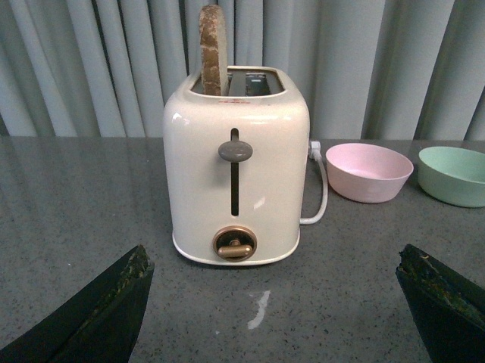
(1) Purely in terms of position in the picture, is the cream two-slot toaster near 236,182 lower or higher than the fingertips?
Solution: higher
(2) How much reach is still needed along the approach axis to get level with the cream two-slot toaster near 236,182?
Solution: 13.2 centimeters
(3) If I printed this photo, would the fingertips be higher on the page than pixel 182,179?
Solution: no
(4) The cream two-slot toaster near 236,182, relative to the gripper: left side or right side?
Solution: left
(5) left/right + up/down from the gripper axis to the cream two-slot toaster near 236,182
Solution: 1.4 centimeters to the left / 5.2 centimeters down
